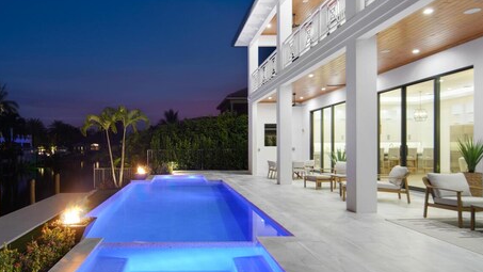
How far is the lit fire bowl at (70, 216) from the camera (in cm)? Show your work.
Opposite edges: (60, 216), (82, 216)
True size: about 33.0 cm
Size in the image = 82 - 60 = 22 px
Focal length: about 400 px
Distance = focal length * true size / size in the image = 400 * 33.0 / 22 = 600.0 cm
